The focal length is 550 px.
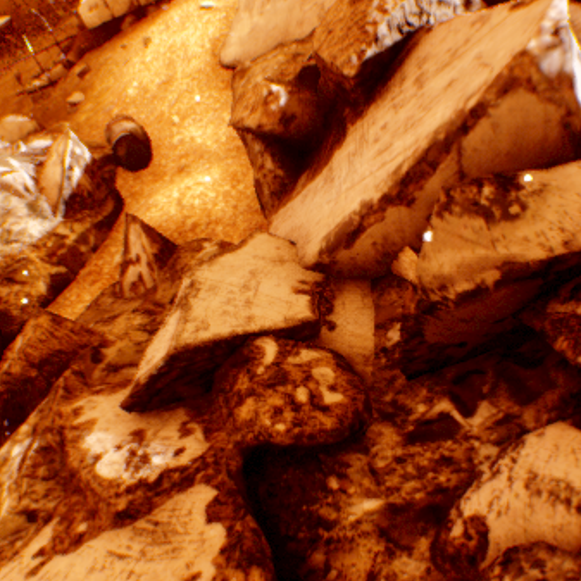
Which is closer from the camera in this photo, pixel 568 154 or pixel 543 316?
pixel 543 316

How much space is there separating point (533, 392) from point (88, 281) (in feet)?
16.8

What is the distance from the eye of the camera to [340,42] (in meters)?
5.16

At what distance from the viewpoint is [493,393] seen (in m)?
3.41

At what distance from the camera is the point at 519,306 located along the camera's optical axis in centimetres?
330

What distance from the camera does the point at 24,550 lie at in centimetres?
338

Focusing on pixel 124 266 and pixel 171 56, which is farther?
pixel 171 56

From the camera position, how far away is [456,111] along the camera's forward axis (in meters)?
3.57

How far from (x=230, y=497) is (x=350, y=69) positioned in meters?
3.75

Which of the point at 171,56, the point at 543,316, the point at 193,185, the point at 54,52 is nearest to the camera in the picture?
the point at 543,316

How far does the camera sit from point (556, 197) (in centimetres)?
307

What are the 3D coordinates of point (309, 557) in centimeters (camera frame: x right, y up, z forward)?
(11, -155, 310)

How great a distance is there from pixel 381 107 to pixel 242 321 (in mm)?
2241

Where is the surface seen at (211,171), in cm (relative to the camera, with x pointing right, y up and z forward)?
(-103, 156, 752)

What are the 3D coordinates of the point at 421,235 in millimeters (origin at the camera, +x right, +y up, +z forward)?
(1003, 409, 4163)

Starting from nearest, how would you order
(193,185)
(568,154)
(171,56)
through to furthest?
(568,154) < (193,185) < (171,56)

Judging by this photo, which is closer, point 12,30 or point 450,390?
point 450,390

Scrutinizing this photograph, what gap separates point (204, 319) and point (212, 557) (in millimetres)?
1803

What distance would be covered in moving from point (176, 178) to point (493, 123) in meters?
5.18

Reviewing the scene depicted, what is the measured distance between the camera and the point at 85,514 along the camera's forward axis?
3432 mm

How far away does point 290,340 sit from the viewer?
156 inches

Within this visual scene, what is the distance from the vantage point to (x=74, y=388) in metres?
4.60

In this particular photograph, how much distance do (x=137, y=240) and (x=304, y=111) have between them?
2171 mm
